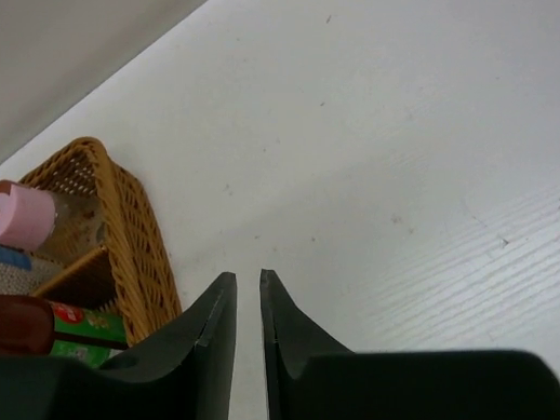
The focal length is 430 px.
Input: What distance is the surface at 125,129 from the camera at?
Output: 18.0 in
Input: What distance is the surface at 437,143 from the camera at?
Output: 11.9 in
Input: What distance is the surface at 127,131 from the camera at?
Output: 17.9 in
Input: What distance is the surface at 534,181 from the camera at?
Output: 10.4 in
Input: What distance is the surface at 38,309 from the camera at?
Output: 10.4 in
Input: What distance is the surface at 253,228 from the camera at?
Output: 13.4 in
